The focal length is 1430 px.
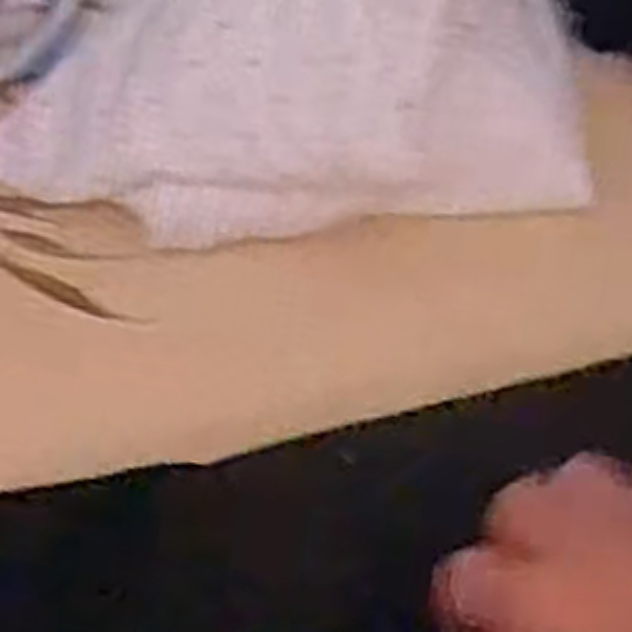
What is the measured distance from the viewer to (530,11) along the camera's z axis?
598 mm

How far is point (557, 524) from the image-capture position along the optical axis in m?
0.424

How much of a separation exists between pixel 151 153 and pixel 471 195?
4.83 inches

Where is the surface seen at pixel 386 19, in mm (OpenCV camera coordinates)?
(26, -110, 537)

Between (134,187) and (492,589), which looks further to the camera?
(134,187)

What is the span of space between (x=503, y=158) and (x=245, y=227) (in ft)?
0.335

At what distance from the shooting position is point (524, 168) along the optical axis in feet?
1.814

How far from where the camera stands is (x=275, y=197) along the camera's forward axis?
53.5 centimetres

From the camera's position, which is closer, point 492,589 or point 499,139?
point 492,589

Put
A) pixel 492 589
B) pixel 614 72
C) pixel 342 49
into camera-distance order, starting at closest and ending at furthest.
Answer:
pixel 492 589
pixel 342 49
pixel 614 72

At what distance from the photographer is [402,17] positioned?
21.26 inches

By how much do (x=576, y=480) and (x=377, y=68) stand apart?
0.592 feet

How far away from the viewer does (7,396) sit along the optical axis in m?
0.519

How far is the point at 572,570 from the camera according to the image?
1.355ft

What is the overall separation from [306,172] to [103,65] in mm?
97

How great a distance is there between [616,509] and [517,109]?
0.184 metres

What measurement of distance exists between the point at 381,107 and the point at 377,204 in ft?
0.117

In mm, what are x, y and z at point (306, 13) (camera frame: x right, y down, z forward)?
(-3, -111, 530)

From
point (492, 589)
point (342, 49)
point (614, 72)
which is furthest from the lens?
point (614, 72)

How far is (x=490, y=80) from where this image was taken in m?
0.550

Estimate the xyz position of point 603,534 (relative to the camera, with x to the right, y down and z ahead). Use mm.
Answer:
(85, 65, 422)

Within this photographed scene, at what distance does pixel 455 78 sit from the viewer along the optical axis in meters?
0.545

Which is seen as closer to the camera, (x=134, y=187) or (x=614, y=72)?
(x=134, y=187)
